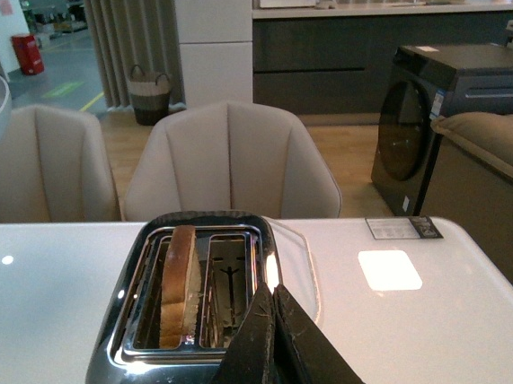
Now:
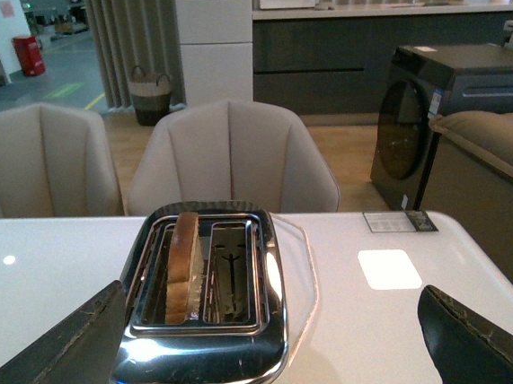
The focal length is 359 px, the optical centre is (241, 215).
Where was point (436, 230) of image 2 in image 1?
[441, 237]
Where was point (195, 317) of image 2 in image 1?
[191, 341]
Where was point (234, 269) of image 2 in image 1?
[232, 282]
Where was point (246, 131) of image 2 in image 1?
[246, 134]
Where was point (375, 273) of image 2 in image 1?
[379, 282]
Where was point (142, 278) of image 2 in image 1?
[135, 296]
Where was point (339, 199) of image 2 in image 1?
[340, 202]
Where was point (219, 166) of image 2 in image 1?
[218, 169]
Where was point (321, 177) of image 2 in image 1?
[322, 181]
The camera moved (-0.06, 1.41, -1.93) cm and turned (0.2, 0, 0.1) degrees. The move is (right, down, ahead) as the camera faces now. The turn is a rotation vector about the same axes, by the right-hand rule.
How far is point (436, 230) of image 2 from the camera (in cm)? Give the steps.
Match in image 1: (441, 237)
Lens distortion: small
With the camera's turn undone = (441, 237) rotated by (-0.2, 0, -0.1) degrees = (441, 238)
Shift in y = 238 - 230 = 8 px, too small to triangulate
Depth ≈ 70.8 cm
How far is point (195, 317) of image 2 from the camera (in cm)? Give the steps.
Match in image 1: (191, 341)
Lens distortion: small
With the camera's turn undone = (191, 341) rotated by (-0.2, 0, -0.1) degrees = (191, 342)
Shift in y = 342 - 317 = 25 px
Pixels from centre = 342 - 215 = 127 px
Depth = (focal length · move down - pixels from centre · move ahead) / shift = (359 · 1.41 - 127 · (-1.93)) / 25 = (506.19 - (-245.11)) / 25 = 751.3 / 25 = 30.1 cm
